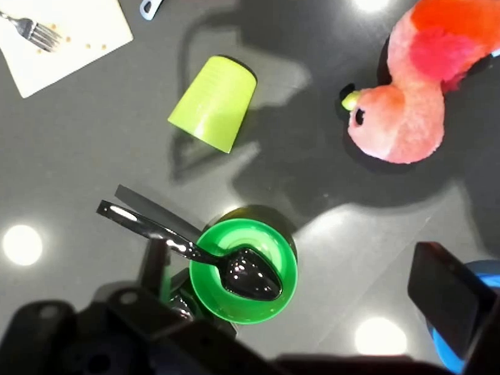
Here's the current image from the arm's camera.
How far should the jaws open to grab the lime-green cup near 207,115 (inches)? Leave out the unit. 2.6
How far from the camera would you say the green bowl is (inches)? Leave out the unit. 20.9
